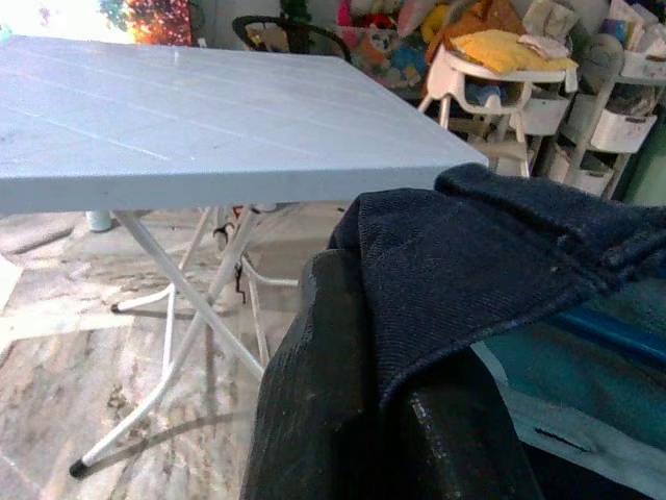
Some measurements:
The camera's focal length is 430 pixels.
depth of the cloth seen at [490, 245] 6.9 centimeters
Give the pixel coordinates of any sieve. I'd need a view that shows the sieve, and this one doesn't.
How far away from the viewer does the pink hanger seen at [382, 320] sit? This photo doesn't show any pink hanger.
